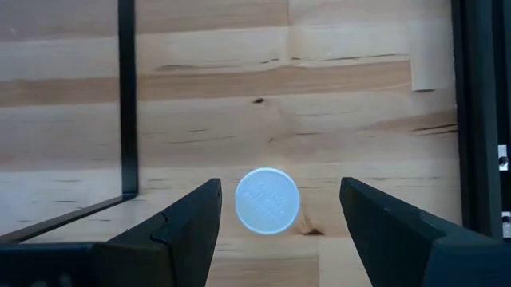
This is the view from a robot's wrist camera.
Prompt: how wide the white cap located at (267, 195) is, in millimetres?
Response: 26 millimetres

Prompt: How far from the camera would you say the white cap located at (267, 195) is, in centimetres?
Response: 10.5 centimetres

